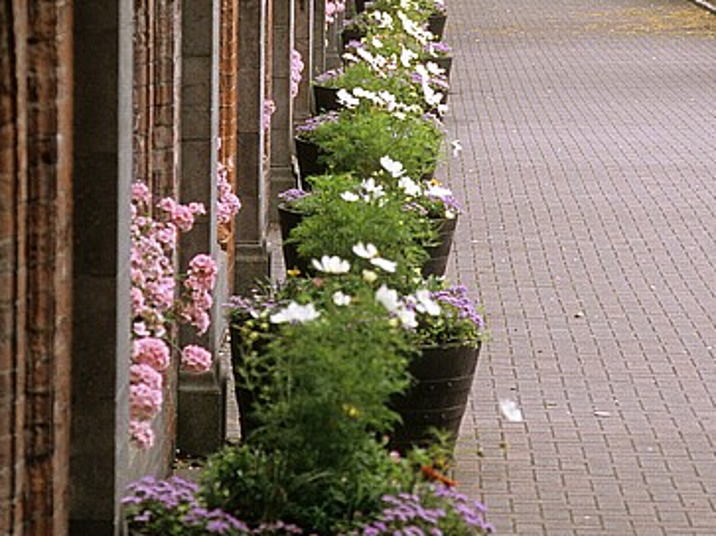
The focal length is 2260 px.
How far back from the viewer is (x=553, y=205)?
17.6 meters

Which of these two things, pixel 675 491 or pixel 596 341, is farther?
pixel 596 341

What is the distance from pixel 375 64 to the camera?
16058mm

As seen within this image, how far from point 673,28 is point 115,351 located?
27405 millimetres

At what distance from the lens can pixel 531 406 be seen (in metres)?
11.2

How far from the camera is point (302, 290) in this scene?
8.96 metres

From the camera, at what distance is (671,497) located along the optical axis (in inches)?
380

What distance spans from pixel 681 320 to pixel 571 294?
0.95 m

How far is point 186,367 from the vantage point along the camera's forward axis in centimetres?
923

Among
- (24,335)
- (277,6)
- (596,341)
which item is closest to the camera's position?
(24,335)

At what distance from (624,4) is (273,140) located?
23015 millimetres

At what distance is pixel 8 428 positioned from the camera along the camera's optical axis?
19.8ft

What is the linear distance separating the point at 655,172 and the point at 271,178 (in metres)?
4.53

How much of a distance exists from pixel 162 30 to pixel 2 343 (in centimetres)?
352

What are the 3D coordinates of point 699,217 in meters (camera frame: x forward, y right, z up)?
(16.97, 2.57, 0.38)

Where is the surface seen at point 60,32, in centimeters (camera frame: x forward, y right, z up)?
(638, -84, 67)

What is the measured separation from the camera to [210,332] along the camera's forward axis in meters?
10.3

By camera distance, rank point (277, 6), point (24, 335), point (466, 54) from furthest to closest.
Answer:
point (466, 54)
point (277, 6)
point (24, 335)

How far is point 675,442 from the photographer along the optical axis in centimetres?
1053

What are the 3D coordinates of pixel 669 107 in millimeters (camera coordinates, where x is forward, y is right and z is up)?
(24178, 3343, 1724)

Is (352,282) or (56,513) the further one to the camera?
(352,282)

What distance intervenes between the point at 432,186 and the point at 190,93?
2.72 m

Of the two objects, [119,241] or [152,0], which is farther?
[152,0]
